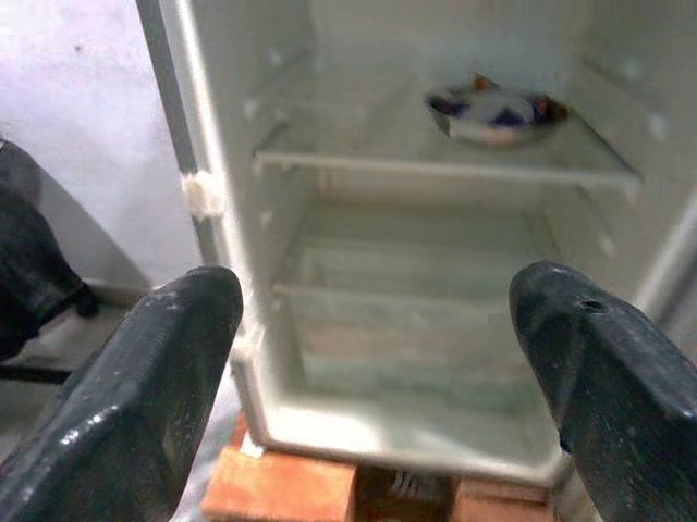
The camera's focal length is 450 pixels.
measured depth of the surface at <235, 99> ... 41cm
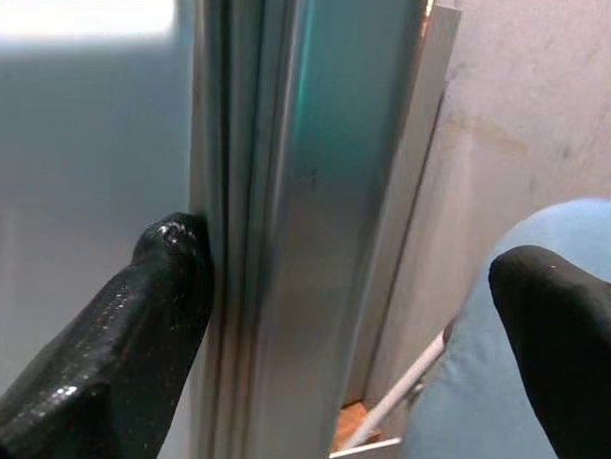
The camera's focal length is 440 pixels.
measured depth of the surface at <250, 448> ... 11cm
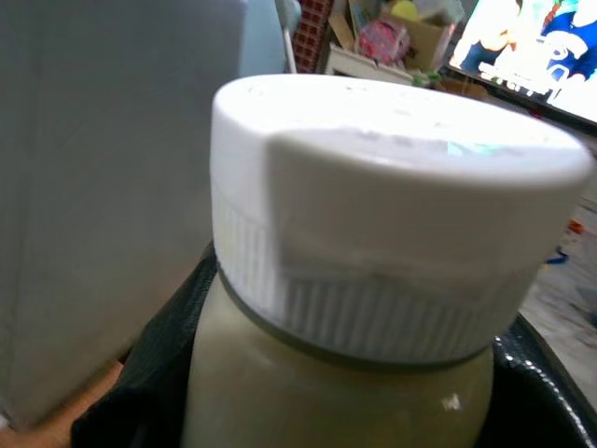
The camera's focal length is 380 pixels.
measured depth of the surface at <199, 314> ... 6cm
